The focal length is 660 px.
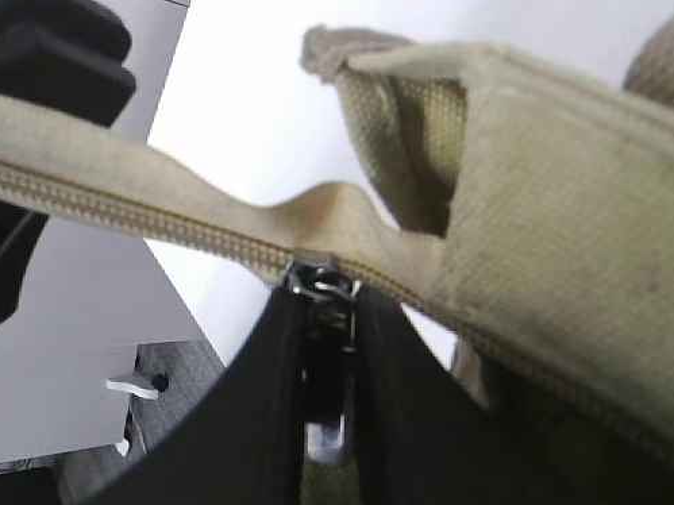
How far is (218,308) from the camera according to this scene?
0.503m

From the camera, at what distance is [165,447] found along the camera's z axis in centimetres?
7.5

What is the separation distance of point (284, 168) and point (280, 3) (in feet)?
0.372

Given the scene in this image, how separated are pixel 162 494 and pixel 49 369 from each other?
7.232 feet

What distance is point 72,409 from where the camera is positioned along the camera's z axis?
2.204 meters

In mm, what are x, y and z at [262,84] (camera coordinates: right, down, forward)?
(-52, -117, 455)

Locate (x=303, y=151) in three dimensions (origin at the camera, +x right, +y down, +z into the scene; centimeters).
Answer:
(-2.2, -6.4, 41.9)

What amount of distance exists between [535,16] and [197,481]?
0.274 meters

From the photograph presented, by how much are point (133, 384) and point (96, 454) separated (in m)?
0.533

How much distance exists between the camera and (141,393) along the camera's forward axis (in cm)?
223.6

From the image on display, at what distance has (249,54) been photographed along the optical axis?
47.0 cm

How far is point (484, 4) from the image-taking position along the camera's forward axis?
0.309 metres

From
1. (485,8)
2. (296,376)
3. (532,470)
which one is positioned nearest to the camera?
(532,470)

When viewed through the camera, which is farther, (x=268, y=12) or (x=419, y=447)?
(x=268, y=12)

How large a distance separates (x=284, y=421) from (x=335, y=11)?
0.355 metres

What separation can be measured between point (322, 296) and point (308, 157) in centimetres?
31.4

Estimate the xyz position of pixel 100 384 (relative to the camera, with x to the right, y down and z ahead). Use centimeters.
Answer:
(-76.9, 42.6, 221.5)

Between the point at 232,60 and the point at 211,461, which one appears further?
the point at 232,60

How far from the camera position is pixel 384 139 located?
0.345 ft

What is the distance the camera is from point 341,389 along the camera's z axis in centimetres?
10.8

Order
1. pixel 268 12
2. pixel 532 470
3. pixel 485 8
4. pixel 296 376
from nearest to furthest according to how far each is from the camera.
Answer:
pixel 532 470 < pixel 296 376 < pixel 485 8 < pixel 268 12

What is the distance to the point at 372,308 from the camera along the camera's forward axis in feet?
0.355

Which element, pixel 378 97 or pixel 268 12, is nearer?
pixel 378 97
